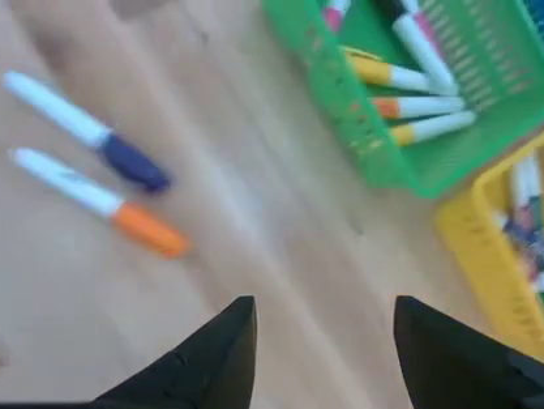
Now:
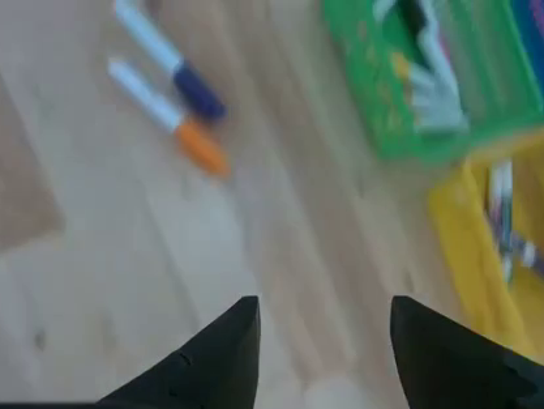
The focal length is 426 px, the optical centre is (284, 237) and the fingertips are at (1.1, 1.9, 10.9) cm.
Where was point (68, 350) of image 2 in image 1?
out of view
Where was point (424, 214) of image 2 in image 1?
[436, 239]
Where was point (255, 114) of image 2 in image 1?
[209, 170]
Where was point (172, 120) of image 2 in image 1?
[107, 205]
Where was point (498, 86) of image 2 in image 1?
[506, 70]
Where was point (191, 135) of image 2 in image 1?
[134, 217]
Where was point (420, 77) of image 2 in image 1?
[407, 78]
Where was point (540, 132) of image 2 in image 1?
out of view
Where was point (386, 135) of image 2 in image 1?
[372, 159]
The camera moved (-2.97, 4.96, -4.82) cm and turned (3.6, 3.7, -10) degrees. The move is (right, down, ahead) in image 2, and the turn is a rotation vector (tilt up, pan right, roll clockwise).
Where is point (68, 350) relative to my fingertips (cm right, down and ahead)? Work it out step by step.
In image 1: out of view, so can't triangulate
Depth ≈ 22.4 cm
Right of the camera ≈ -11.5 cm
Down from the camera ≈ 6.0 cm
Offset = (right, down, depth) - fingertips = (-11.5, 6.0, 22.4) - (1.1, 1.9, 10.9) = (-12.6, 4.1, 11.5) cm
Would closing now pinch that exact spot? no
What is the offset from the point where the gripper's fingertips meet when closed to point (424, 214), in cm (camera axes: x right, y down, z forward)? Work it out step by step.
In image 1: (436, 239)
Lens distortion: small
Corrected for the turn = (436, 239) rotated by (-3.6, -3.7, 10) degrees = (401, 289)
Disparity in y = 289 - 214 = 75 px
Pixels from centre = 289 - 237 = 52 px
Depth = (focal length * move down - pixels from centre * move ahead) / disparity = (426 * 4.96 - 52 * (-4.82)) / 75 = (2112.96 - (-250.64)) / 75 = 2363.6 / 75 = 31.5 cm
Right of the camera = (x - centre x) * depth / focal length = (424 - 284) * 31.5 / 426 = 10.4 cm
Down from the camera = (y - centre y) * depth / focal length = (214 - 237) * 31.5 / 426 = -1.7 cm
Offset = (right, down, depth) - fingertips = (10.4, -1.7, 31.5) - (1.1, 1.9, 10.9) = (9.3, -3.6, 20.6) cm
Would closing now pinch that exact spot? no
